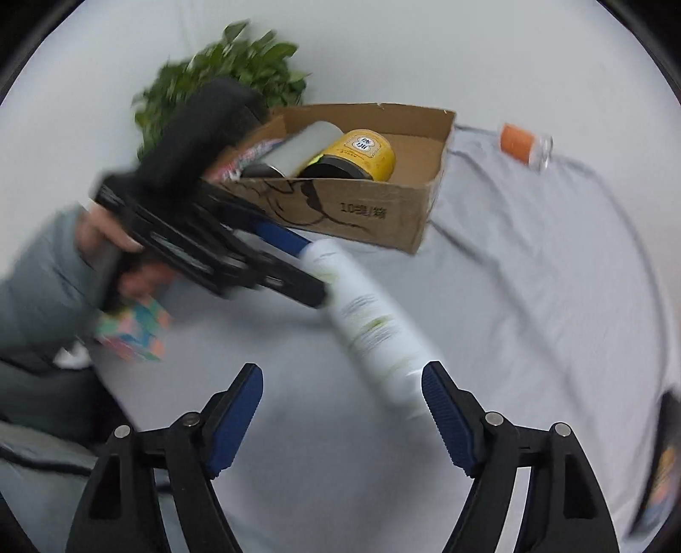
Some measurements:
**Question:** I need to know which is nearer the camera, the surface at (341, 346) or the surface at (387, 469).
**Answer:** surface at (387, 469)

**Question:** Depth check: which is nearer the camera, the surface at (439, 140) or the surface at (165, 292)?
**Answer:** surface at (165, 292)

**Question:** Depth to the surface at (363, 384), please. Give it in meters. Number only.
**Answer:** 0.231

**Question:** How far back from the lens is the surface at (175, 317) (meters)? Number only.
**Answer:** 0.253

**Question:** distance from camera to the surface at (345, 365) (meters)? Number only.
**Answer:** 0.240

**Question:** Compute the norm of the vector from the surface at (341, 346) to the surface at (175, 317). Give it in meters. Number only.
**Answer:** 0.190

